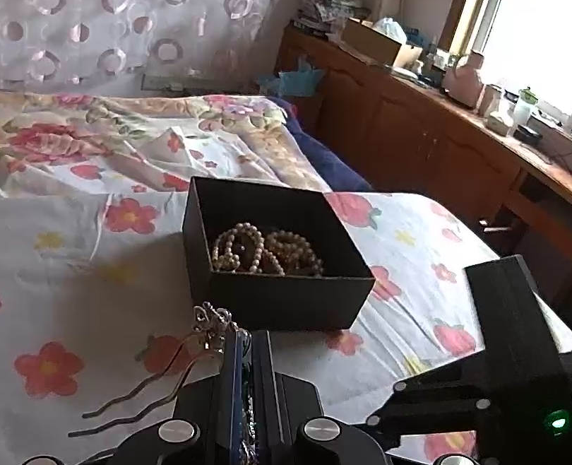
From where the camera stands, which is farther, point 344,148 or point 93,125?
point 344,148

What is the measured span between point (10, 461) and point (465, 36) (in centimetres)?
234.0

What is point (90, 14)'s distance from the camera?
1.663m

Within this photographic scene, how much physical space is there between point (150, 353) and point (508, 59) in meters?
2.166

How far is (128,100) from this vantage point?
128.0 cm

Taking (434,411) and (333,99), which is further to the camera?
(333,99)

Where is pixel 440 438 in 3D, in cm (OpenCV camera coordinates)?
(11.7, 15.1, 28.3)

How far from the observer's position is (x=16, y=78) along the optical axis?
1.638 m

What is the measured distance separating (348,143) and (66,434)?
6.269 ft

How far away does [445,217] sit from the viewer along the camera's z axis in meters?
0.611

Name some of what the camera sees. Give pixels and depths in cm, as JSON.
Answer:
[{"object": "cluttered wooden desk", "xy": [460, 124], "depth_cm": 151.4}, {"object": "open black box", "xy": [277, 300], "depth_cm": 30.4}]

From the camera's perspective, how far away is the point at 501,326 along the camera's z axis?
0.473 ft

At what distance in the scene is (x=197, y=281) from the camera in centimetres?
31.3

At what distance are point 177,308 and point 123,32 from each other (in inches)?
75.65

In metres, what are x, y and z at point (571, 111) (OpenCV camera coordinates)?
(1.288, -0.535, 1.582)

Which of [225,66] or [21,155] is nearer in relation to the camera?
[21,155]

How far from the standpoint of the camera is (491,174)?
143.5 centimetres

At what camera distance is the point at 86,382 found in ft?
0.781
